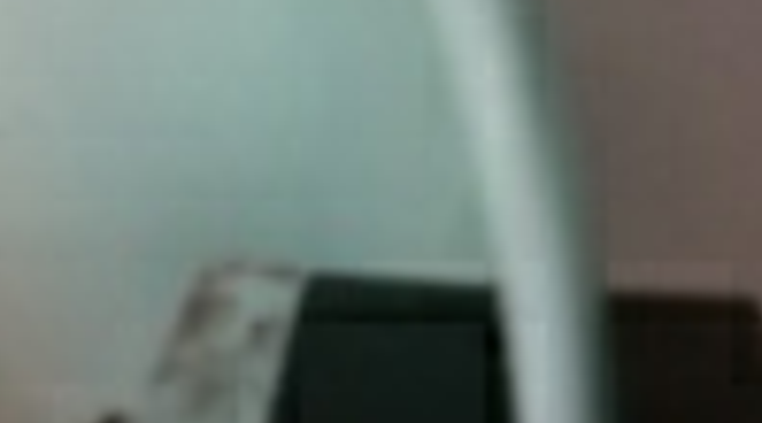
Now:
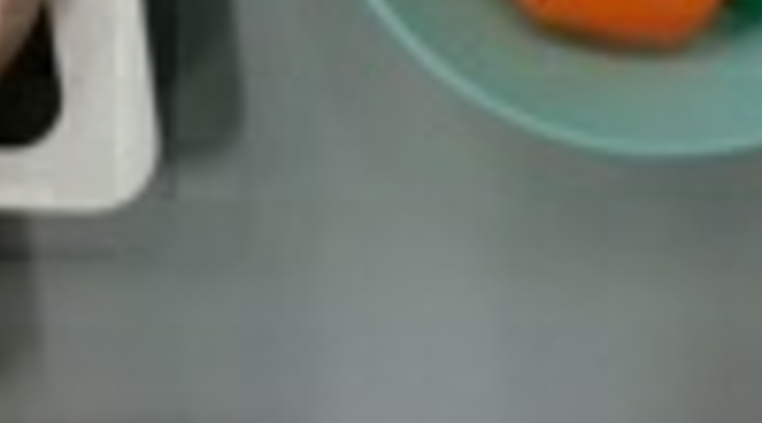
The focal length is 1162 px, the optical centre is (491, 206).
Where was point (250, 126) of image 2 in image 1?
out of view
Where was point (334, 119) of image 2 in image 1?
out of view
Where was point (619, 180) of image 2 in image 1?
out of view
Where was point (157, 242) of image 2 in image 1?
out of view
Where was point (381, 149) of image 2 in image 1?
out of view
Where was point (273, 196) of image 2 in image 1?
out of view
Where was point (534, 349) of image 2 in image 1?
out of view
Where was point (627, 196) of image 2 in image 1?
out of view
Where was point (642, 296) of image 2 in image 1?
out of view
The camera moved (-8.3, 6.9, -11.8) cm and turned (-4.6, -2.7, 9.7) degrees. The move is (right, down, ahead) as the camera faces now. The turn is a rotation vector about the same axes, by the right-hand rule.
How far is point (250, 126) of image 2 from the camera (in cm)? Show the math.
In image 1: out of view, so can't triangulate
Depth ≈ 28.3 cm
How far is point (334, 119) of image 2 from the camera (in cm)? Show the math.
In image 1: out of view, so can't triangulate
Depth ≈ 27.8 cm
